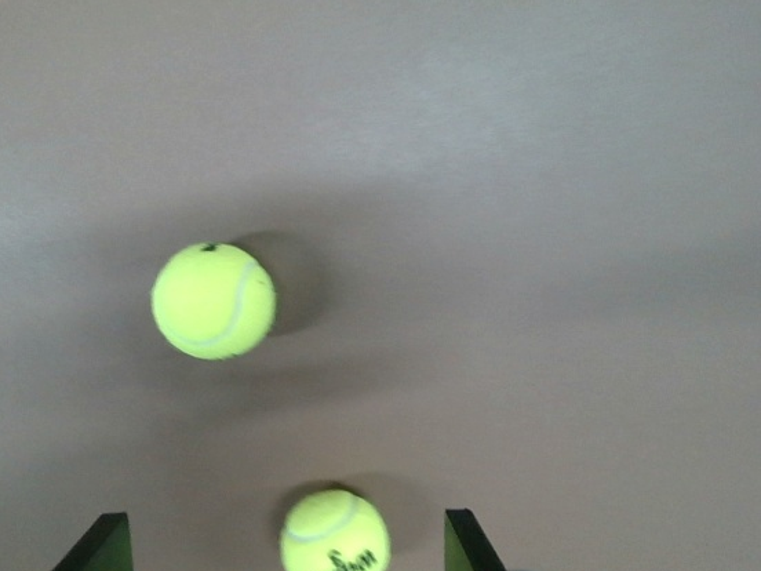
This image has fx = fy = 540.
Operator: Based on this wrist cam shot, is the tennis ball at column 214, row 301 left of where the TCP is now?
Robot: Yes
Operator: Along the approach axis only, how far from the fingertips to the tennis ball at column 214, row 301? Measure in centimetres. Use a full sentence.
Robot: The tennis ball at column 214, row 301 lies ahead of the gripper tips, along the gripper axis, by 13.1 cm.
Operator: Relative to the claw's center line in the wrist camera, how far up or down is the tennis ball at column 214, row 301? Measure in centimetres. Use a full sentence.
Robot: In the gripper's frame, the tennis ball at column 214, row 301 sits relative to its pointing line, up or down, at 5.9 cm up.
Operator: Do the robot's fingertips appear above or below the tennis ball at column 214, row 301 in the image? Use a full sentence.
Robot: The robot's fingertips appear below the tennis ball at column 214, row 301 in the image.
